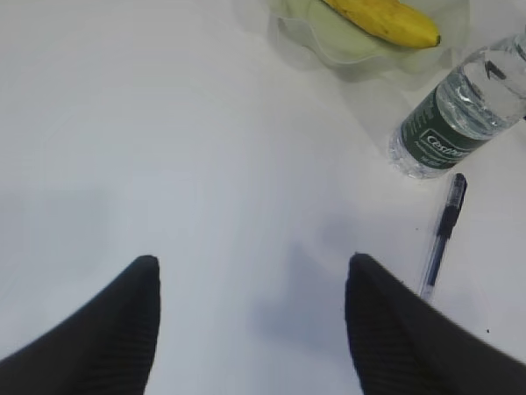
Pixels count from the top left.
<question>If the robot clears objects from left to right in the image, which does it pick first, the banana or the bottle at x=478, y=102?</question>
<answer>the banana</answer>
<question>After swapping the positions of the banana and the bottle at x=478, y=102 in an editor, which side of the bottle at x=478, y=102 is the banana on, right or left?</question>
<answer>right</answer>
